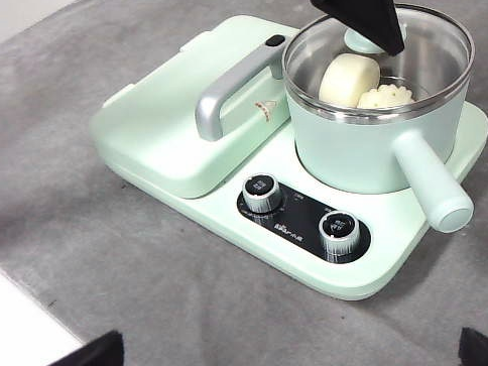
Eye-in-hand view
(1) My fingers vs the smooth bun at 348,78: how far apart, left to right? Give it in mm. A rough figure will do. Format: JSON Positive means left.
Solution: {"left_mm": -51}
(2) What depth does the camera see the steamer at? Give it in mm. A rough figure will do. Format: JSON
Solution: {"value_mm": 361}
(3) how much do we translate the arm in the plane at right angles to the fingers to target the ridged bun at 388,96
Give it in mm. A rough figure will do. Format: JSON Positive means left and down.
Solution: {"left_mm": -86, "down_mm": -41}
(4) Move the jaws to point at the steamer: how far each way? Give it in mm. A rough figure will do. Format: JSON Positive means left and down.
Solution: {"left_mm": -66, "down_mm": -7}
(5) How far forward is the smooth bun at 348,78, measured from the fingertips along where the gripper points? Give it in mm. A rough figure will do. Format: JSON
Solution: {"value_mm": 325}
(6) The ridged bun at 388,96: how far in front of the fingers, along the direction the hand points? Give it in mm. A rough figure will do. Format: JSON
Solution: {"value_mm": 314}
